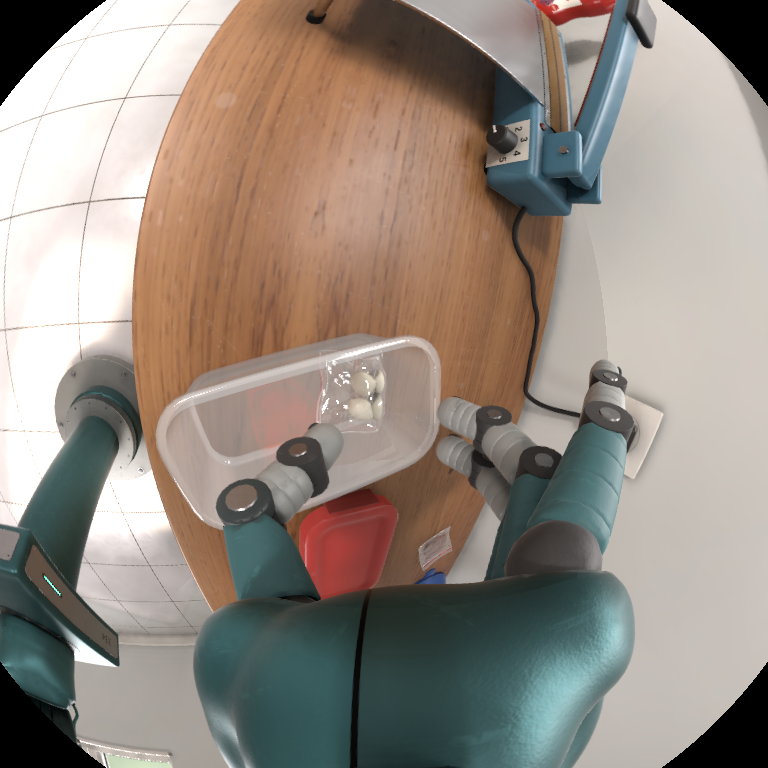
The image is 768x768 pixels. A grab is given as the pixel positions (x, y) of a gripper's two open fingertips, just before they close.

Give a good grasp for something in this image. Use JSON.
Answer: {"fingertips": [[346, 423], [367, 343]]}

